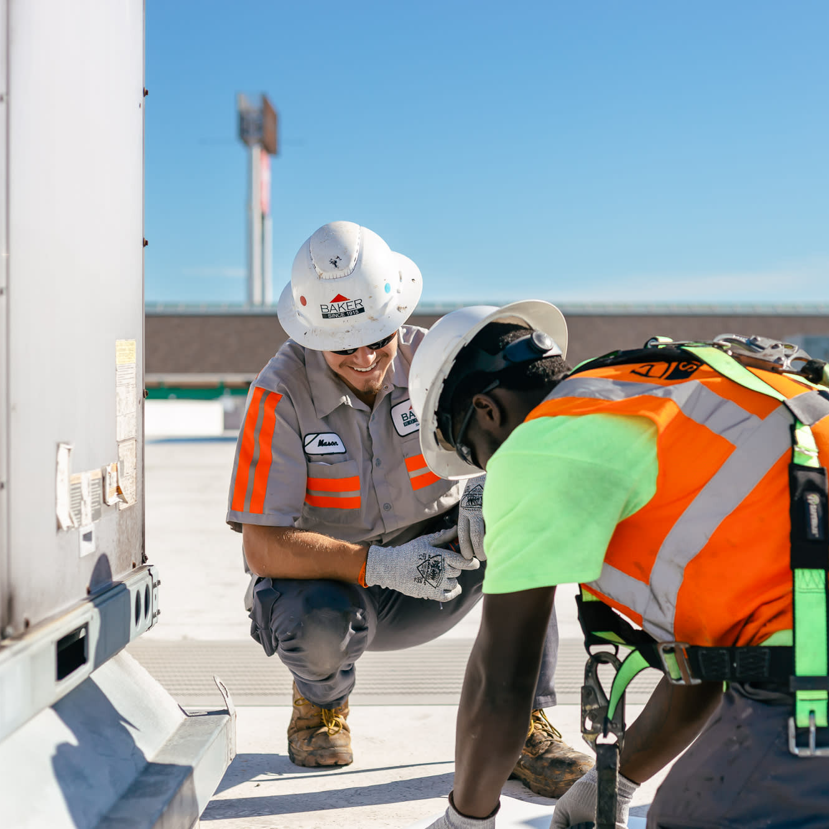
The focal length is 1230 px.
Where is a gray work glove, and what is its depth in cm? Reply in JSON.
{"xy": [418, 566], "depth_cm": 234.6}
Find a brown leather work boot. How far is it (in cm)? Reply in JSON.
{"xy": [549, 759], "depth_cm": 237.3}
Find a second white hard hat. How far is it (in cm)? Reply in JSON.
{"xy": [443, 360], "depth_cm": 196.6}
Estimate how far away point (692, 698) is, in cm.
201.6
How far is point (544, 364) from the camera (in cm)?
187.0
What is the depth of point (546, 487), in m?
1.629
